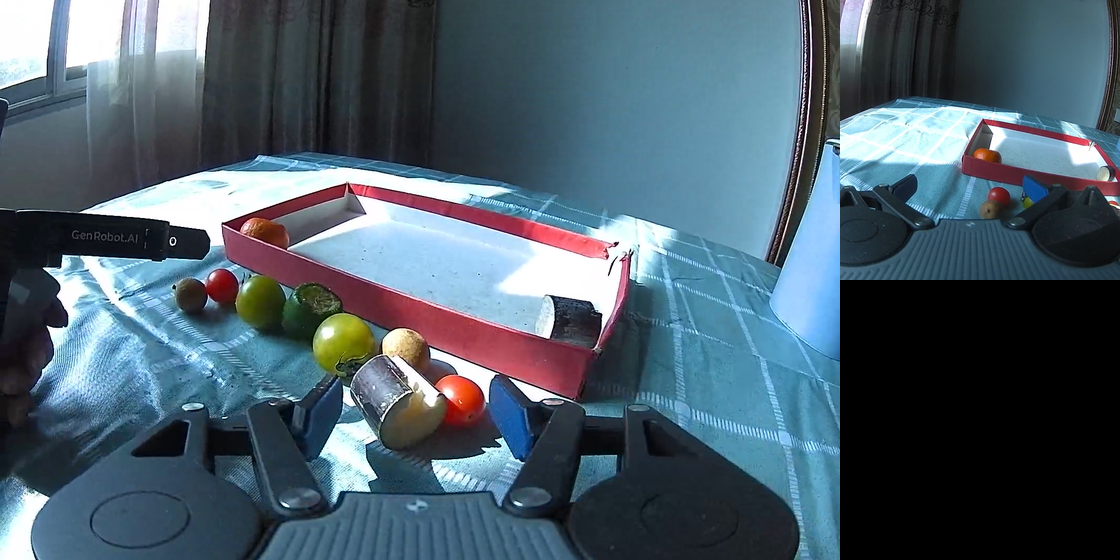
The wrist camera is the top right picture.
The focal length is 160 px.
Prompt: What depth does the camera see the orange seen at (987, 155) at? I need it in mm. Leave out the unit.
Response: 237

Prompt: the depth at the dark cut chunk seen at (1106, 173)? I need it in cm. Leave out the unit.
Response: 24.0

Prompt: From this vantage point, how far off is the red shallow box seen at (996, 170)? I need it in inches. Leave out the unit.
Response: 8.9

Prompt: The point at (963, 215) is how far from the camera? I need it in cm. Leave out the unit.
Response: 16.9

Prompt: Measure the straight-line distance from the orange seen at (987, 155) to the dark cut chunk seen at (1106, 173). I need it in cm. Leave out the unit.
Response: 24.4

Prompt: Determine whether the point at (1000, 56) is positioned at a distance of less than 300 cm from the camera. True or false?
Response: true

